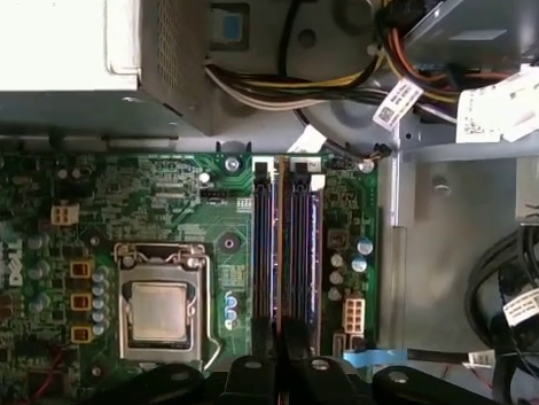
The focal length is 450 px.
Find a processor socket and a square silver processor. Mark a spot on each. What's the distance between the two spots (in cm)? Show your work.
Processor socket: pixel (163, 277), depth: about 24.8 cm
Square silver processor: pixel (157, 313), depth: about 24.9 cm
Difference across the image: about 2.1 cm
Depth difference = 24.9 - 24.8 = 0.1 cm
Distance = sqrt(difference across the image^2 + depth difference^2) = sqrt(2.1^2 + 0.1^2) = 2.1 cm
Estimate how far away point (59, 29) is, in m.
0.105
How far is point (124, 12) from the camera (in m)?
0.104
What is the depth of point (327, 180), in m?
0.247
